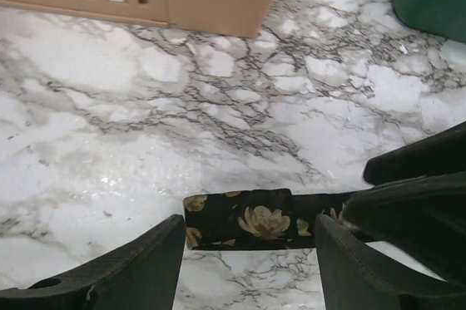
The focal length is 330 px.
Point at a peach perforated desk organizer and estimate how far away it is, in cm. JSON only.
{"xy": [222, 6], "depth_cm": 22.1}
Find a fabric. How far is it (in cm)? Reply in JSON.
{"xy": [259, 218], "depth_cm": 21.8}
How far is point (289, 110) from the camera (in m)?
0.27
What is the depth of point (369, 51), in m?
0.29
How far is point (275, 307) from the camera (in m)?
0.25
